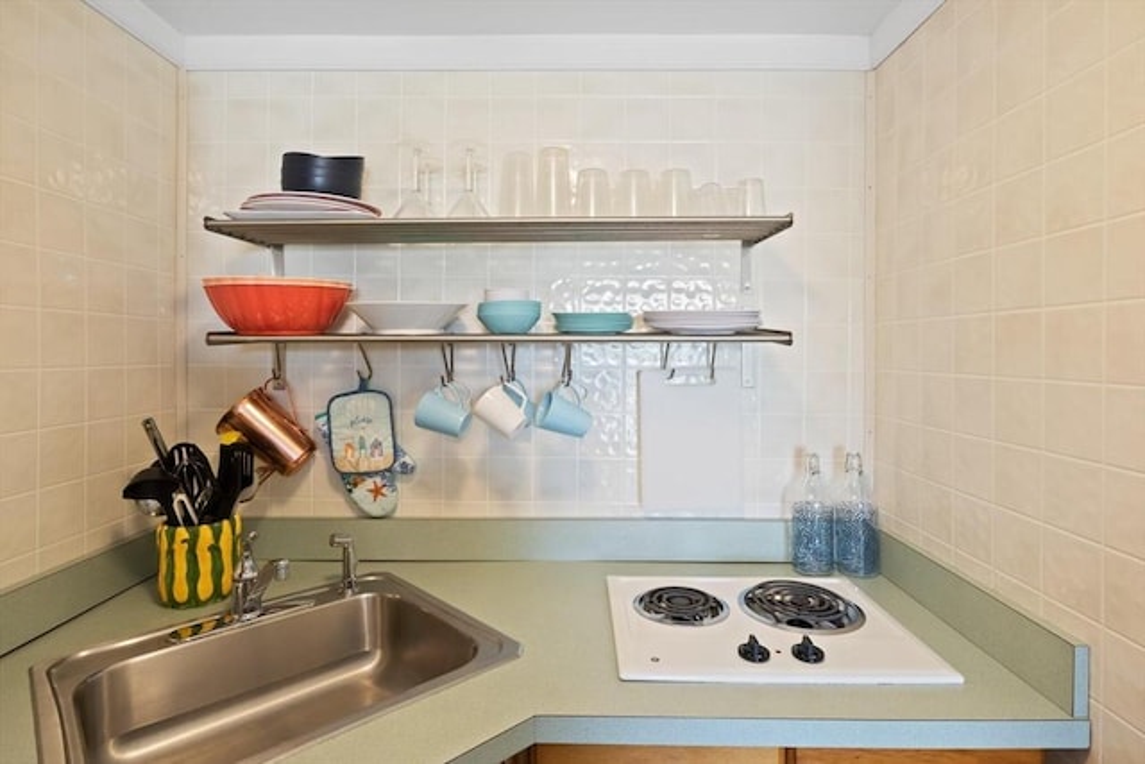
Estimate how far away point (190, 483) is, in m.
1.288
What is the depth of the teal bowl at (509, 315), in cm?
127.9
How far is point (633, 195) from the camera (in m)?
1.351
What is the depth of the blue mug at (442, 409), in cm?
136.9
